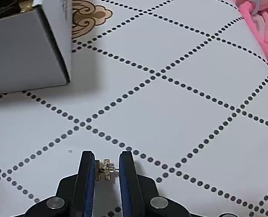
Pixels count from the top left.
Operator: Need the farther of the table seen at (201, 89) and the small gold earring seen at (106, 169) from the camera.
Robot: the table
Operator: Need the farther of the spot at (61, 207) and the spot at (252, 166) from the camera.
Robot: the spot at (252, 166)
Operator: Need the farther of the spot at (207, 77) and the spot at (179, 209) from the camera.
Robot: the spot at (207, 77)
